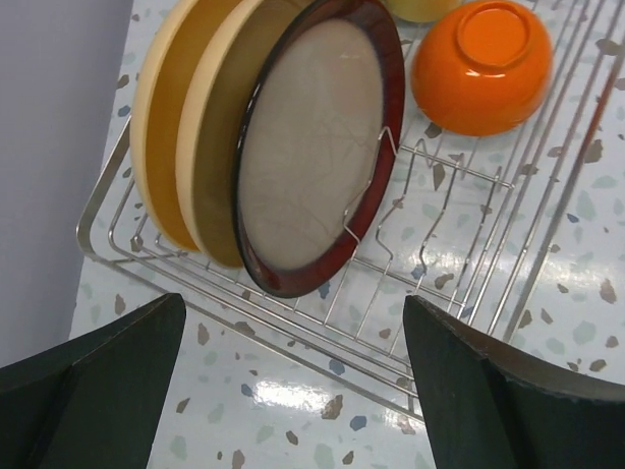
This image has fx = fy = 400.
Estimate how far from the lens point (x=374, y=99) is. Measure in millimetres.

300 mm.

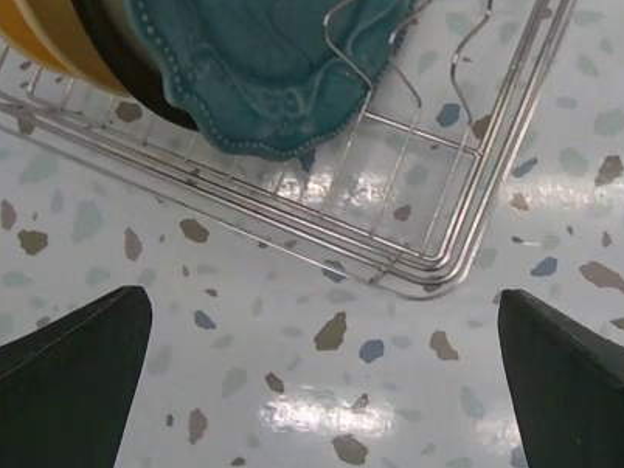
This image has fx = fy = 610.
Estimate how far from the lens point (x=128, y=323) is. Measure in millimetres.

137 mm.

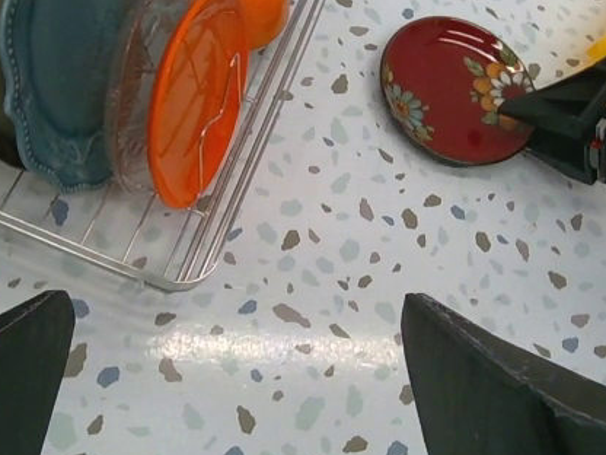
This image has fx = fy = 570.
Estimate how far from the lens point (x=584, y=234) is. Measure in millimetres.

550 mm.

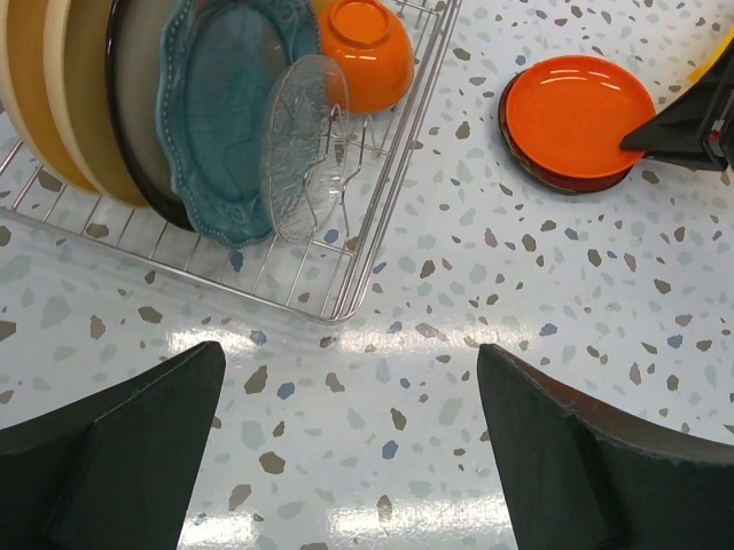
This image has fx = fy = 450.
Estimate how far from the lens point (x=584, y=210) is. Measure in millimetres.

469 mm.

